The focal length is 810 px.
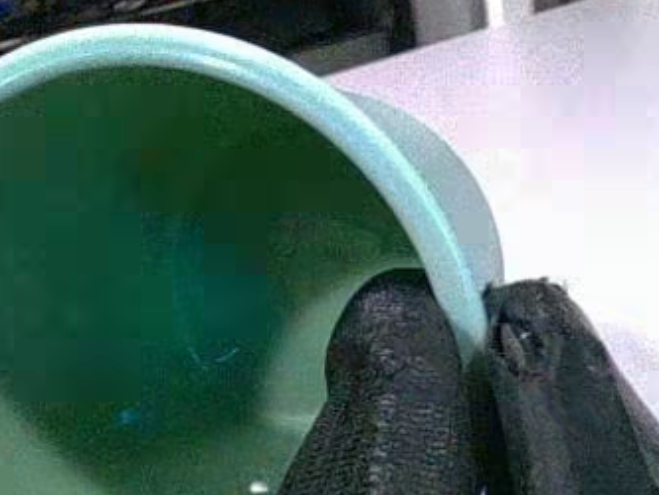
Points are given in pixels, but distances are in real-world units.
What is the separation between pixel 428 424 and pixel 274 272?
0.089m

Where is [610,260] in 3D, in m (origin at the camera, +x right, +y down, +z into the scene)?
(0.150, 0.007, 0.417)

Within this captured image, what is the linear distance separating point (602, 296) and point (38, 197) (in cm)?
32.8

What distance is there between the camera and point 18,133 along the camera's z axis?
0.100 m

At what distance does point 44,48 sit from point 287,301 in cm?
7.6

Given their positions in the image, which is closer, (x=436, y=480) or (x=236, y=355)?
(x=436, y=480)

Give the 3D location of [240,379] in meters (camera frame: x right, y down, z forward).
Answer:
(-0.016, 0.025, 0.154)

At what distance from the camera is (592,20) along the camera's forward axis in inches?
35.48

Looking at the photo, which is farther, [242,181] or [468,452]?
[242,181]

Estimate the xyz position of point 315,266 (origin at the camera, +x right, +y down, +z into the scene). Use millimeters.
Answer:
(-2, 3, 151)

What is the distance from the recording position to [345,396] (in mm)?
75

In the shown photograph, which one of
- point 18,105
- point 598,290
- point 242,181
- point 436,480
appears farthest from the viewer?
point 598,290

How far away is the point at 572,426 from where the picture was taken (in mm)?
62

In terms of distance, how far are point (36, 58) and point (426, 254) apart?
1.83 inches

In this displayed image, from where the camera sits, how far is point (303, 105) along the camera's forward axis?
83 mm

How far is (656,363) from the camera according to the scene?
33.4 cm

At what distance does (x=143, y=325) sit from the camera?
0.154m

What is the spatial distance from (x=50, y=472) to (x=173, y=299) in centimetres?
4.6

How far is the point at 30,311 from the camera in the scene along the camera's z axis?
0.414 ft

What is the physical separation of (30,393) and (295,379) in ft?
0.149

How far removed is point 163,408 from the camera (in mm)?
144

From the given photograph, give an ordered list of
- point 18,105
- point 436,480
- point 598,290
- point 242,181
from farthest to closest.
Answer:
point 598,290, point 242,181, point 18,105, point 436,480
